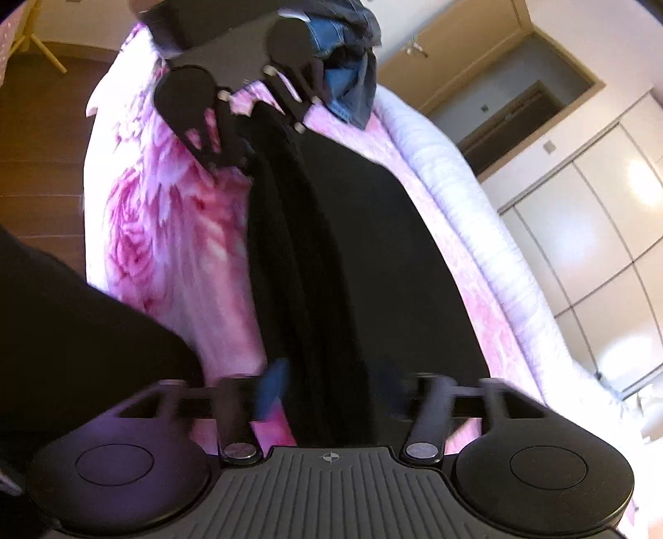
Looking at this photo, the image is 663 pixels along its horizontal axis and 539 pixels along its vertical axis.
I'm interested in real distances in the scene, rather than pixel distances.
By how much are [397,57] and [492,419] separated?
2.23 metres

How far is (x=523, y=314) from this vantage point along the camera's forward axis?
719 mm

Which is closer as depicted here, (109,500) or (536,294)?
(109,500)

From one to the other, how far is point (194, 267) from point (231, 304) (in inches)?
1.94

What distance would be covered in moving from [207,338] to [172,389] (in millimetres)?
160

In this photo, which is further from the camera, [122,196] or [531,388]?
[531,388]

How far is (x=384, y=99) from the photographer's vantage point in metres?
0.97

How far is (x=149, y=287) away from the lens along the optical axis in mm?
294

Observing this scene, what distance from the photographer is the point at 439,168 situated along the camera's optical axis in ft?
2.86

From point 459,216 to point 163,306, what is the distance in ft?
2.59

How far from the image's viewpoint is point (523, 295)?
0.75 metres

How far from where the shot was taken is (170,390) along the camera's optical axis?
8.0 cm

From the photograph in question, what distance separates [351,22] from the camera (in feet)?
1.70

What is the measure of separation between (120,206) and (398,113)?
0.95 metres

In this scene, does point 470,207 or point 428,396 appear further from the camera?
point 470,207

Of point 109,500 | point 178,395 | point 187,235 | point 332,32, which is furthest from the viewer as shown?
point 332,32

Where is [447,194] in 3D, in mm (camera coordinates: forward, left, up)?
(836, -362, 268)

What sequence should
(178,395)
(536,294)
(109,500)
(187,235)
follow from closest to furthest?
(109,500)
(178,395)
(187,235)
(536,294)

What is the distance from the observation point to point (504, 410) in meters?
0.07

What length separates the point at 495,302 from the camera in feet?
2.46

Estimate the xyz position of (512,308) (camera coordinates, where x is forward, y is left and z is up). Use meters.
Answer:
(0.716, -0.501, -0.062)

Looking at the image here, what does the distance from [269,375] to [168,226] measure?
0.767 feet

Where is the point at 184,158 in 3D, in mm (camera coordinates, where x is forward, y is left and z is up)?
(258, 135, 123)
